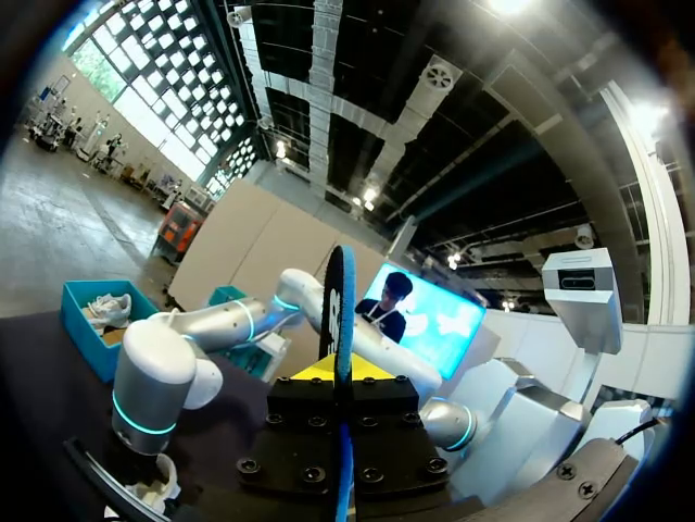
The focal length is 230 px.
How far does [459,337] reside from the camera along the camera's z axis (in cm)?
159.8

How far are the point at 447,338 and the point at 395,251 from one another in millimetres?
5372

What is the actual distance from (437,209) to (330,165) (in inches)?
148.54

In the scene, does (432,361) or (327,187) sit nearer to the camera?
(432,361)

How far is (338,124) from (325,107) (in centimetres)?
81.0

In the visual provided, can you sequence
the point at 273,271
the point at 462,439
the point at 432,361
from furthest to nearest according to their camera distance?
the point at 273,271
the point at 432,361
the point at 462,439

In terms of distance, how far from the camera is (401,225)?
7.419m

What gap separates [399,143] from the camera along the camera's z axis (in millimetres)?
4531

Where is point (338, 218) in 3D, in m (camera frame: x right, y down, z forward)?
(-0.267, -1.732, 8.124)

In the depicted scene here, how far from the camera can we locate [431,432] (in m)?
0.363

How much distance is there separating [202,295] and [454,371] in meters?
2.681

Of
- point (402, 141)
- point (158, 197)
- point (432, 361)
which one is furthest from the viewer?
point (158, 197)

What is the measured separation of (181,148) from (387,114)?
6366mm

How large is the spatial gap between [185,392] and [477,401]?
1.973 ft

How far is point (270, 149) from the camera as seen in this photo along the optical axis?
777.3 cm

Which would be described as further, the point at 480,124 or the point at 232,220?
the point at 480,124

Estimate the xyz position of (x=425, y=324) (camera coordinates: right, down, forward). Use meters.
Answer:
(0.651, 0.477, 1.766)

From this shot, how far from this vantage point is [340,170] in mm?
7141

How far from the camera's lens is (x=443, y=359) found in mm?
1598

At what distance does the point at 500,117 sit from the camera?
2.815m

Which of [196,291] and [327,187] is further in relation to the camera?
[327,187]

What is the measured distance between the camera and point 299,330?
218.7cm

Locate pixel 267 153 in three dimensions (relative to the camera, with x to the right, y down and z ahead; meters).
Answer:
(-3.086, -4.445, 7.951)
